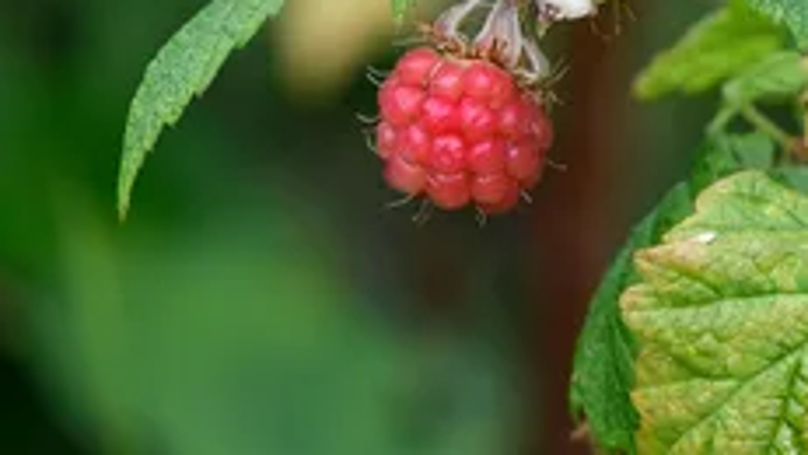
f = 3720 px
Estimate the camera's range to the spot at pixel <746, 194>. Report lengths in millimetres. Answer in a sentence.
The depth of the spot at pixel <746, 194> is 346mm.
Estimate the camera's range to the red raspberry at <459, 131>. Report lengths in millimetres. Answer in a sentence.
The depth of the red raspberry at <459, 131> is 352mm.
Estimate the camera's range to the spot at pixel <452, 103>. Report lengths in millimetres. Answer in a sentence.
The depth of the spot at pixel <452, 103> is 353mm.
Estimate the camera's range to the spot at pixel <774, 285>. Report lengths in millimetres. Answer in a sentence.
The depth of the spot at pixel <774, 285> is 339mm.
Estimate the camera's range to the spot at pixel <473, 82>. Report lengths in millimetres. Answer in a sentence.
The depth of the spot at pixel <473, 82> is 354mm.
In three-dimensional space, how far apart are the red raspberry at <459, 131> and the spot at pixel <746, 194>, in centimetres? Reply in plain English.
Straight-line distance, the red raspberry at <459, 131> to the spot at pixel <746, 194>: 2.8cm.
